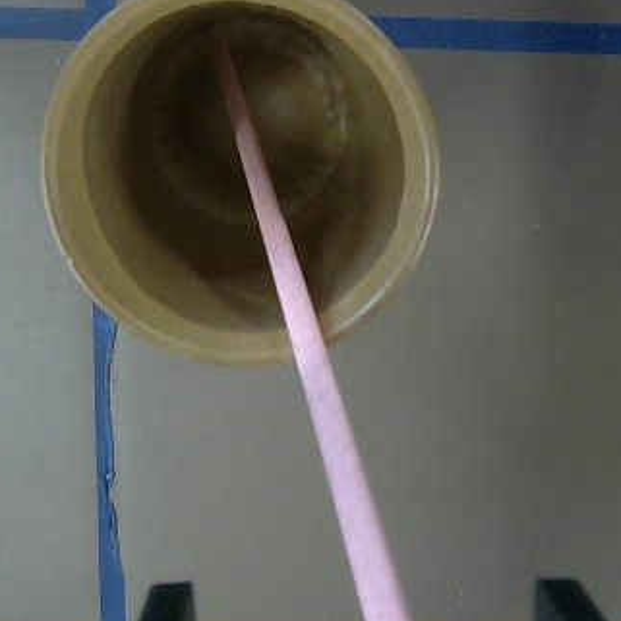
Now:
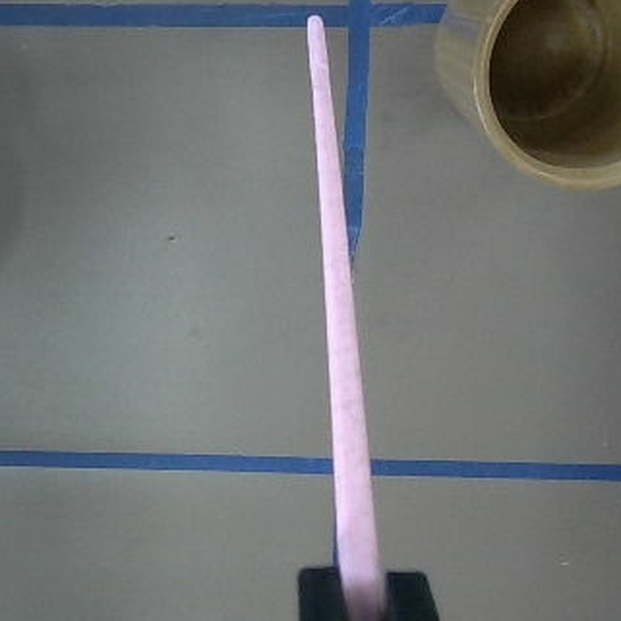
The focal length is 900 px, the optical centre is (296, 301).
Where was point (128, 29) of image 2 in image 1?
out of view
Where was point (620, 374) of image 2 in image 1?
[479, 514]
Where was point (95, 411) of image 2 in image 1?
out of view
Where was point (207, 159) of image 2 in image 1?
out of view
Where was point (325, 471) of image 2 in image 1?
out of view
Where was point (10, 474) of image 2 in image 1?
out of view
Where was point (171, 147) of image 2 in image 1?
out of view
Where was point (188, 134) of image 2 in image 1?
out of view
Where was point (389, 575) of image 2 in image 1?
on the gripper
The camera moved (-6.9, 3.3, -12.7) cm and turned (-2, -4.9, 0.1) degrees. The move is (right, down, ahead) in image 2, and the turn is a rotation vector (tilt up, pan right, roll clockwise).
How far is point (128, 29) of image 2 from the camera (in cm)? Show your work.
Same point in image 1: out of view, so can't triangulate
Depth ≈ 43.2 cm
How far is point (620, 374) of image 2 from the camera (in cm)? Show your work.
Same point in image 1: (479, 514)
Lens distortion: small
Without the rotation = (479, 514) rotated by (2, 4.9, -0.1) degrees = (559, 485)
Disparity in y = 485 - 374 = 111 px
Pixels from centre = 485 - 301 = 184 px
Depth = (focal length * move down - pixels from centre * move ahead) / disparity = (900 * 3.3 - 184 * (-12.7)) / 111 = (2970 - (-2336.8)) / 111 = 5306.8 / 111 = 47.8 cm
